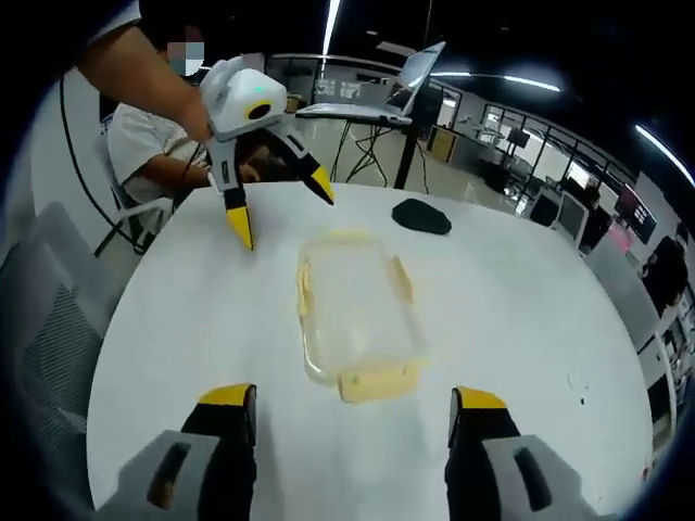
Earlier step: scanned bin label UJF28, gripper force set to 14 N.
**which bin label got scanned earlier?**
UJF28

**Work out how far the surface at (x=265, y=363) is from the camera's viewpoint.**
Depth: 17.1cm.

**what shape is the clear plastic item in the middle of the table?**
Rectangular with rounded corners

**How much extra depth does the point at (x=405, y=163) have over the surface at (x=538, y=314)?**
Approximately 43.2cm.

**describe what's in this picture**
A wrist-level view of a white table in an office with a clear container part and a dark object on it, while a person holds a second gripper with yellow tips over the table.

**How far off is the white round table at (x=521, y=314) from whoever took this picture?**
The white round table at (x=521, y=314) sits about 25.5cm away.

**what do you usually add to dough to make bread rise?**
Yeast

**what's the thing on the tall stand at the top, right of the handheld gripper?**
It's an open laptop.

